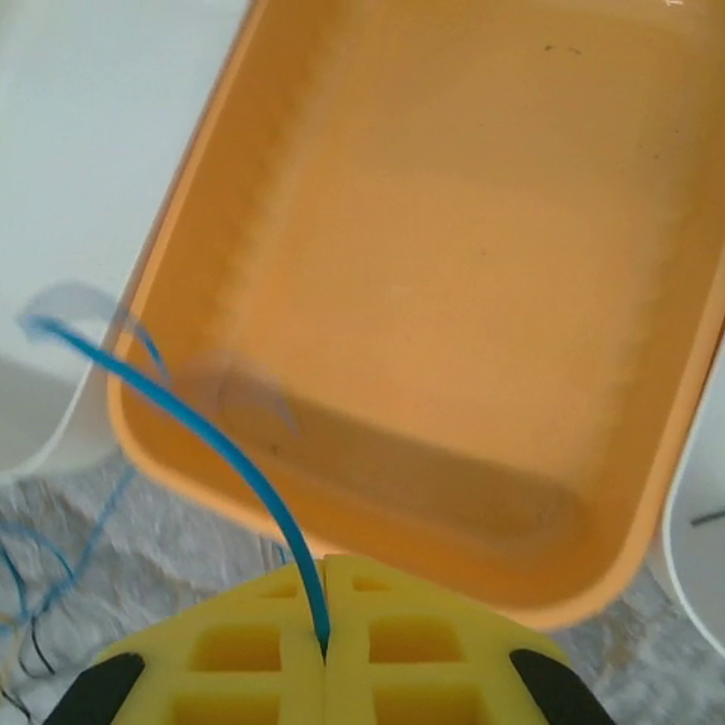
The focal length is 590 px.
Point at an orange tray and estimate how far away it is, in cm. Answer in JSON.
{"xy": [455, 222], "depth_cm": 32.8}
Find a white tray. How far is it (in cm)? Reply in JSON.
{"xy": [15, 177], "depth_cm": 42.3}
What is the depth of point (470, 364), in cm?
31.1
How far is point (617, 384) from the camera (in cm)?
28.3
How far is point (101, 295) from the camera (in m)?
0.382
